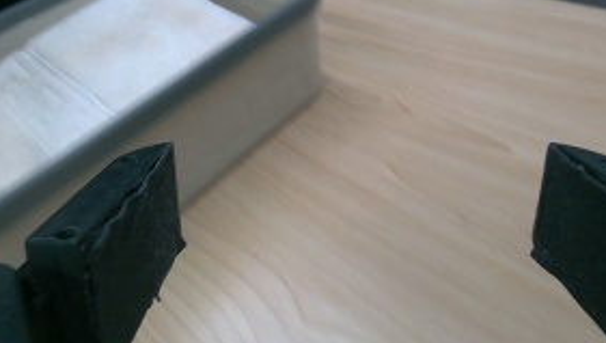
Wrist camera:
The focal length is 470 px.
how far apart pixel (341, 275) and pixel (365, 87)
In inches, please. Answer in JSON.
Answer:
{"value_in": 6.2}
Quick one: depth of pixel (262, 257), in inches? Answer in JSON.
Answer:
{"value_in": 10.5}
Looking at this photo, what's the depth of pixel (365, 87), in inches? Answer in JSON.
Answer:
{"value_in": 13.8}
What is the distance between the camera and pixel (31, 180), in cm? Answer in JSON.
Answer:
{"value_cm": 21.0}
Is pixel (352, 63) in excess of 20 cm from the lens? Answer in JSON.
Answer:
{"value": true}
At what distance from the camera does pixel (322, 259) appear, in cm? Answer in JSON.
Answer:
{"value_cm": 25.8}
